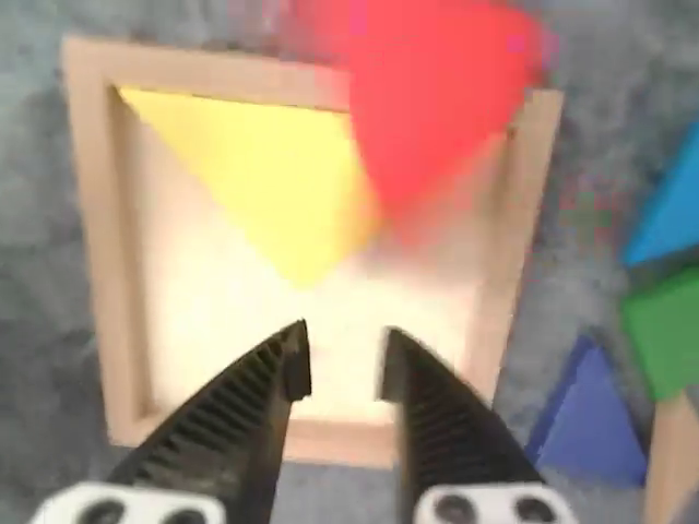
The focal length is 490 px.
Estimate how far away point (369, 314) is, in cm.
14.8
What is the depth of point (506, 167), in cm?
12.8
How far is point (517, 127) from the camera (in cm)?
12.0
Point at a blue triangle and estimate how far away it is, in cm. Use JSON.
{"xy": [590, 427], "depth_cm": 15.5}
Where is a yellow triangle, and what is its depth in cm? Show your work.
Pixel: (263, 176)
Edge pixels: (212, 193), (308, 108)
Size in the image = sqrt((308 - 212)^2 + (193 - 108)^2) = 128 px
Real size: about 3.3 cm
Distance = focal length * real size / size in the image = 490 * 3.3 / 128 = 12.6 cm
